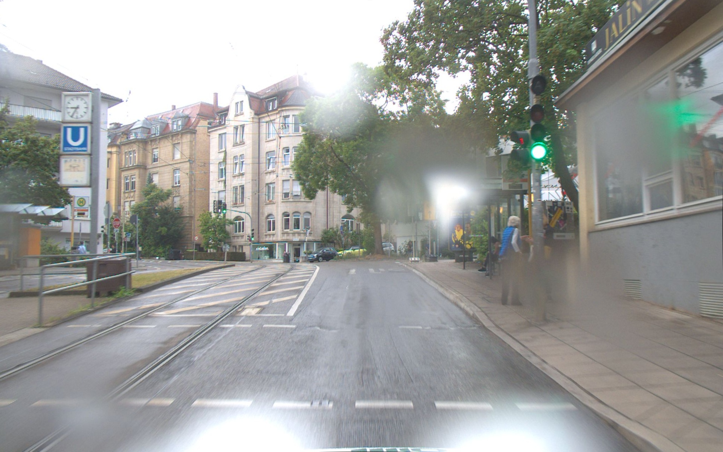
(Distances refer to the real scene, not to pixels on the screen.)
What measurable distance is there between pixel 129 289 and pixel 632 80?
11.4 meters

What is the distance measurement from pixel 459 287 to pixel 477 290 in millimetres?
554

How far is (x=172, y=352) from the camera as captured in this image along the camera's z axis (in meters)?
7.98

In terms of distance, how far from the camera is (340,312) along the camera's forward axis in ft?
38.3

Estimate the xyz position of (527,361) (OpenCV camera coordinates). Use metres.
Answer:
(1.95, 1.61, 7.40)

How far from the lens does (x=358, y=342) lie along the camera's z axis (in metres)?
8.75

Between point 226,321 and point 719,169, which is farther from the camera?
point 226,321

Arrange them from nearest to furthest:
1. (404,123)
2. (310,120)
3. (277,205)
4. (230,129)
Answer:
(404,123) → (310,120) → (277,205) → (230,129)

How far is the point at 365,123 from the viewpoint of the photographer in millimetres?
47013

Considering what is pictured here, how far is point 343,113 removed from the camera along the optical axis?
4770 centimetres

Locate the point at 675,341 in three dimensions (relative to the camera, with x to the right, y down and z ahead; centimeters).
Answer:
(393, 145, 775)

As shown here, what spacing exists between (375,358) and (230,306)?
565 cm

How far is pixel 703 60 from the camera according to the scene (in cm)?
939

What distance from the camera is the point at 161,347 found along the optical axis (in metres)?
8.36

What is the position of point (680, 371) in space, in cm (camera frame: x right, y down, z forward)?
(328, 149, 636)

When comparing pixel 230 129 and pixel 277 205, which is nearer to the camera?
pixel 277 205

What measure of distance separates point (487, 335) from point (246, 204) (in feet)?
226

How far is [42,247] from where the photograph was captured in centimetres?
3352

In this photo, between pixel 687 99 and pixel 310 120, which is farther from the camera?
pixel 310 120

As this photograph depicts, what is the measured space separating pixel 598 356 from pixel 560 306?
3.93m

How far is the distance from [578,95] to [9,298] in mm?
14602

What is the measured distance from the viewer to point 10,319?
37.4 feet

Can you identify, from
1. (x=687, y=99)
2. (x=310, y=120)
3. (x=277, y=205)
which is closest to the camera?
(x=687, y=99)
